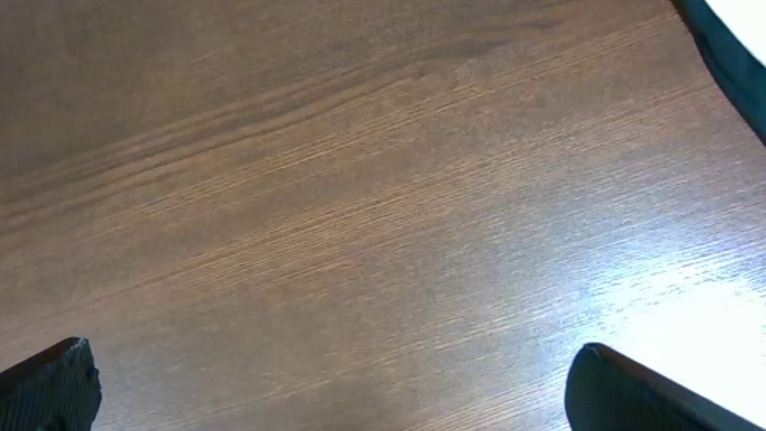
Relative to the jaws, the side-to-side position of the black fabric at 763,100 is 11.3 inches to the right.
The along-axis distance from the fingertips to the black fabric at 763,100 works out to 10.1 inches.
